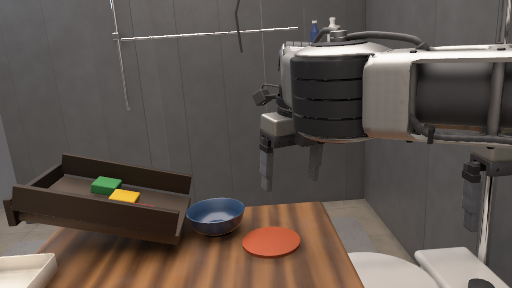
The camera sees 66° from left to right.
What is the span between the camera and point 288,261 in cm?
67.8

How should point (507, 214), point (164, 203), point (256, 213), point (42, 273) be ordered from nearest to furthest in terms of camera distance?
point (42, 273) < point (164, 203) < point (256, 213) < point (507, 214)

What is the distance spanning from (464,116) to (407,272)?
3.771 feet

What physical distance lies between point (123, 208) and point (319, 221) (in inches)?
15.41

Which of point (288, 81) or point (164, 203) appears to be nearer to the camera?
point (288, 81)

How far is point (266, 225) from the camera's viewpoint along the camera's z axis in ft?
2.67

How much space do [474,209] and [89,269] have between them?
62.8 cm

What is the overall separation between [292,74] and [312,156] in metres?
0.39

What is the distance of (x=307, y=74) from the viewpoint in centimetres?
32.2

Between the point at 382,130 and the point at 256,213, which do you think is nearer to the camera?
the point at 382,130

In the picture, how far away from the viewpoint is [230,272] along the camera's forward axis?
65.7cm

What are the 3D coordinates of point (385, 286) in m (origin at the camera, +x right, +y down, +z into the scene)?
(0.407, 0.448, 1.229)

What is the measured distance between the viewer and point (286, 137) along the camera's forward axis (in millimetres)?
638

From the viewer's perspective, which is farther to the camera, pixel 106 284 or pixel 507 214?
pixel 507 214

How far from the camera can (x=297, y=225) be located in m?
0.81

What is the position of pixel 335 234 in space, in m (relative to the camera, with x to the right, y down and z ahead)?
(0.155, 0.176, 0.760)

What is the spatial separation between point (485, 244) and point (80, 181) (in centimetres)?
127.4

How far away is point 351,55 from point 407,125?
0.228 ft

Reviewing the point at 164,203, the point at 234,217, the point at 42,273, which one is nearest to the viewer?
the point at 42,273

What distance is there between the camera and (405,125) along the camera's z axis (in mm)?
301

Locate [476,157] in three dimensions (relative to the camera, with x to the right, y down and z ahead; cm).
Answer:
(29.8, 1.8, 52.8)

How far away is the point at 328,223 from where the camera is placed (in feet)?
2.64

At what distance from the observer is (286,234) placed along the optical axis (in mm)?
751
